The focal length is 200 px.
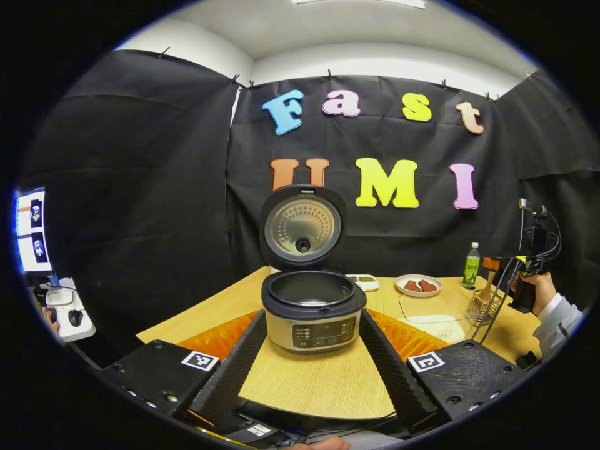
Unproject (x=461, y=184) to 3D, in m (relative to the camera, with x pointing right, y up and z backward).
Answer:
(0.814, 0.242, -0.751)

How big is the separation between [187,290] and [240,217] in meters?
0.526

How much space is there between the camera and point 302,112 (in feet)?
3.130

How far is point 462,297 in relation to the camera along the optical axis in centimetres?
47.5

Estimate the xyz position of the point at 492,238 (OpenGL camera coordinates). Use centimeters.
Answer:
(99.6, -7.7, -67.0)

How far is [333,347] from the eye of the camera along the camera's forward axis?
1.009 feet

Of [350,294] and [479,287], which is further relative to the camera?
[479,287]

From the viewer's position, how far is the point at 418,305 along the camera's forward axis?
0.489 m

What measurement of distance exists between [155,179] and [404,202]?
3.821 feet

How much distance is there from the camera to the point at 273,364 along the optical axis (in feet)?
0.950

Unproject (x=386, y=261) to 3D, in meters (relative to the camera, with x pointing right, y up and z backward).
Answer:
(0.425, -0.207, -0.905)

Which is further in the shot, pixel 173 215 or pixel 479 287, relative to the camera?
pixel 173 215

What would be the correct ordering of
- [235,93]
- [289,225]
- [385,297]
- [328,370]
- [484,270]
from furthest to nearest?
[235,93] → [484,270] → [385,297] → [289,225] → [328,370]

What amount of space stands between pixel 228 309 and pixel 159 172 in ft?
2.337

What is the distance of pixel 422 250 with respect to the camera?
85.8 cm

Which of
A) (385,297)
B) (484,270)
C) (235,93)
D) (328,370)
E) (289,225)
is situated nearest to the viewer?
(328,370)

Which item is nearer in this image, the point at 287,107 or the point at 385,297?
the point at 385,297

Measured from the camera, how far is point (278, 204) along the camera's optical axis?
1.446 feet

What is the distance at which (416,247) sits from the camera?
865 mm

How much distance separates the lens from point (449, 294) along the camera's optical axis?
0.522 meters

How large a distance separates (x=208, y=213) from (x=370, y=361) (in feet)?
3.171

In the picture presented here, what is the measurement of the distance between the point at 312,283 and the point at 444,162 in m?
0.937

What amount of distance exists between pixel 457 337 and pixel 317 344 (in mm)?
331
